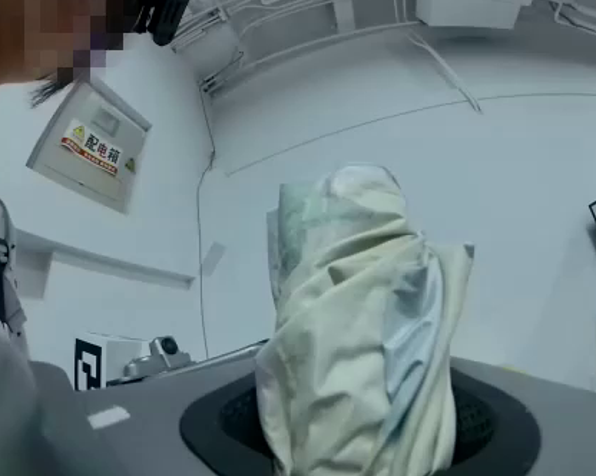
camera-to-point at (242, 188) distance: 132.7 centimetres
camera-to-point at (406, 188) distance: 94.2 centimetres
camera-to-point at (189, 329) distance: 100.7 centimetres
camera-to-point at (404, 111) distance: 108.9 centimetres
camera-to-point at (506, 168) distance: 75.4 centimetres
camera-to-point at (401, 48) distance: 129.1 centimetres
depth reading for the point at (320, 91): 137.5 centimetres
